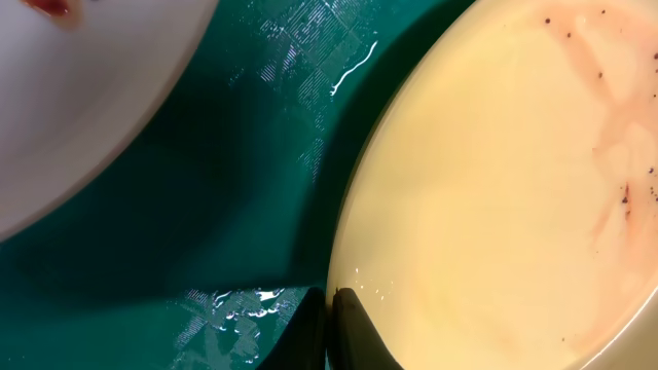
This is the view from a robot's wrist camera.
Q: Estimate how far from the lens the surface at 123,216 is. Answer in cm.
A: 8.4 cm
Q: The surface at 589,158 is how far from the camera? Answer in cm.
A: 11.8 cm
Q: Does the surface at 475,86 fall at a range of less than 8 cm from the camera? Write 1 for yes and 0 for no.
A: 0
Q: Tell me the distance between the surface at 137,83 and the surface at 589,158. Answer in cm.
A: 14.3 cm
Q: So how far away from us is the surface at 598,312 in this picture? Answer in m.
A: 0.144 m
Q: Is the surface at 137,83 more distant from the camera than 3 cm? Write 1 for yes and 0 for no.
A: 1
